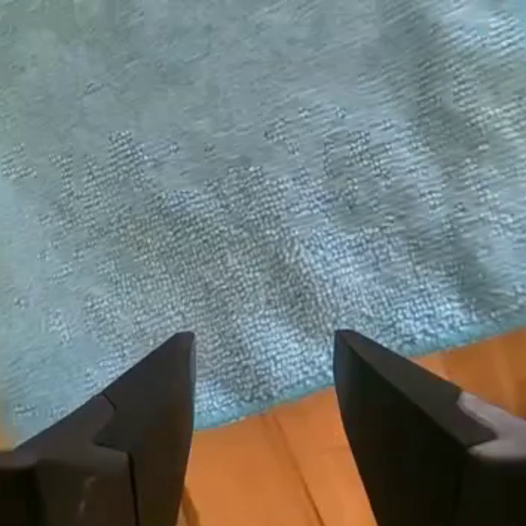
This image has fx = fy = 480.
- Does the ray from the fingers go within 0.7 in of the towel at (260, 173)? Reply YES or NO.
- NO.
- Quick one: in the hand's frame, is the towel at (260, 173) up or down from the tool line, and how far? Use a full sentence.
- The gripper's vertical error to the towel at (260, 173), expressed in its own frame, is 1.2 in up.
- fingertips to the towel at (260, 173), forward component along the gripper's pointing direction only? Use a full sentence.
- The forward distance from the fingertips along the gripper's pointing direction to the towel at (260, 173) is 2.2 in.
